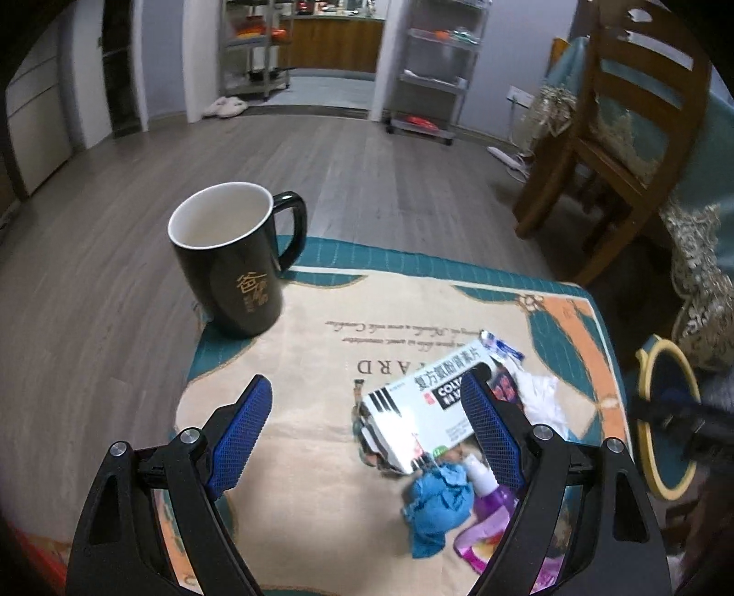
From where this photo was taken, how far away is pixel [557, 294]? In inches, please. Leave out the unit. 13.2
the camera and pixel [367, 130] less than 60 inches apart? yes
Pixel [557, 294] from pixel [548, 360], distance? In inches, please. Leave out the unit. 4.6
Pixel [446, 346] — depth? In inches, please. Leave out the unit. 10.5
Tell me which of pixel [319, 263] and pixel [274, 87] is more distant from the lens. pixel [274, 87]
